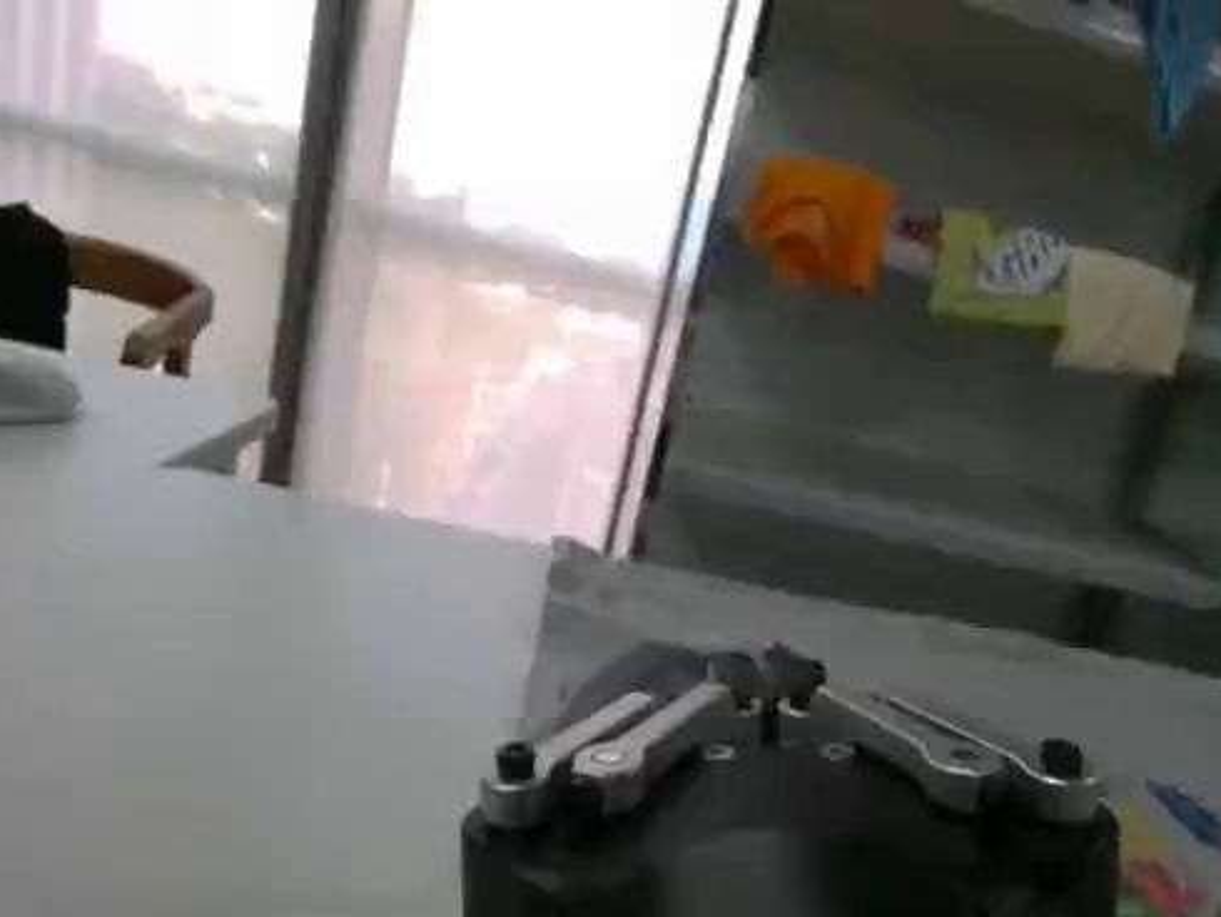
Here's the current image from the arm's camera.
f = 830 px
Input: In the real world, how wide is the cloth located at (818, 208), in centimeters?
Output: I'd put it at 18.6 cm.
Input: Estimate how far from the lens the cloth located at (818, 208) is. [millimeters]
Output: That's 1044 mm.
